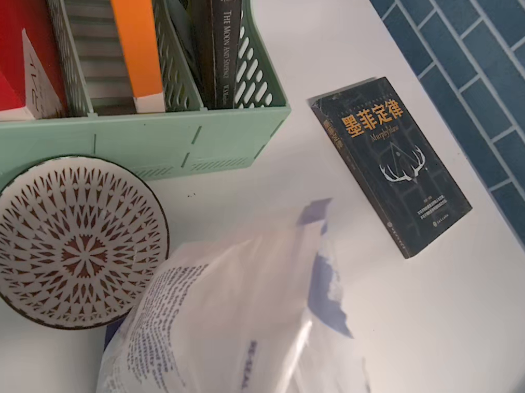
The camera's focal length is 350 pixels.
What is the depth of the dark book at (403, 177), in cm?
41.6
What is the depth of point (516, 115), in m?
0.499
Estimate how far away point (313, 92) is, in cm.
44.3
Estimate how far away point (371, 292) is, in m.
0.368
